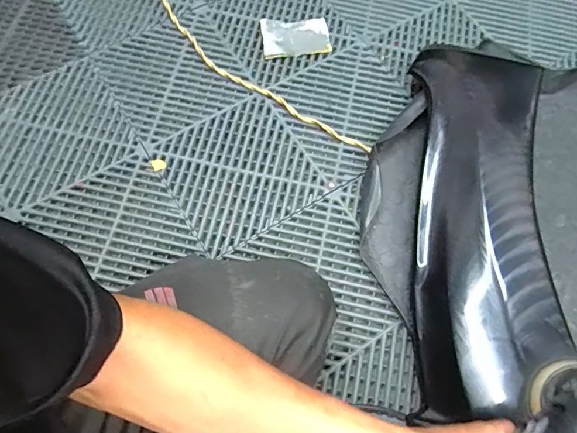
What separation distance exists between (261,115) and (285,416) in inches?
18.49

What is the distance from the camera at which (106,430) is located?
0.385 m

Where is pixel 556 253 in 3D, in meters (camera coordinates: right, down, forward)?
(0.373, 0.052, 0.603)

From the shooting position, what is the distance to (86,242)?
586mm

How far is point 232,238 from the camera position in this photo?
59.9cm

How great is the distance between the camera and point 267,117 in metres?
0.670

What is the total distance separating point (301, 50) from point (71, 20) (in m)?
0.392

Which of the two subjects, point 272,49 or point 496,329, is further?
point 272,49

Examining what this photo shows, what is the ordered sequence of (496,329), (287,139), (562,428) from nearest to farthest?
(562,428) < (496,329) < (287,139)

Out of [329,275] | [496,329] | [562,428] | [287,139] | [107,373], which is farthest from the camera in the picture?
[287,139]

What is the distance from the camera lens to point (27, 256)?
0.255 meters

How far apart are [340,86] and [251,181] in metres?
0.218

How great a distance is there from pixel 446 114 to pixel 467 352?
316 mm

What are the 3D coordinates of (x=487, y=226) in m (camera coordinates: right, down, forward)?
(0.237, 0.012, 0.516)

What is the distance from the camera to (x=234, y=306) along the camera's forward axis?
0.424m

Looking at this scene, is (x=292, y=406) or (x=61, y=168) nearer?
(x=292, y=406)

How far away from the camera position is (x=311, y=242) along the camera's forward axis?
60.4 cm

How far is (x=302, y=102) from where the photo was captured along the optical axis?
682mm

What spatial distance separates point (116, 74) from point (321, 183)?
37.2cm

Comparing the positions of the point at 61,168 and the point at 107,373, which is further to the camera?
the point at 61,168

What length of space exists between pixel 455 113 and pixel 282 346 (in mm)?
397

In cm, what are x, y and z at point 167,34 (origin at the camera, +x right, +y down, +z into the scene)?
(-20.1, -30.2, 71.8)

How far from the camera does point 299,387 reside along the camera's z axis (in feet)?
1.074
